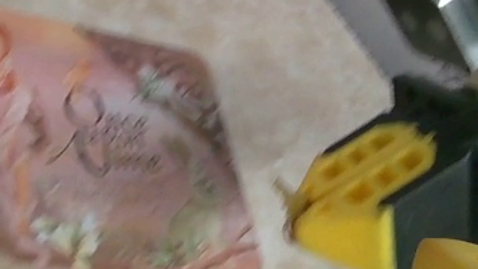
[request] Hey, the gripper's getting a bit close to the pink tin @ <38, 133> — which way should it scoot sideways to back off?
[reply] right
[request] Moving 10 cm along the pointing direction, do the gripper's fingertips undershoot the pink tin @ <38, 133>? Answer yes or no.
[reply] Yes
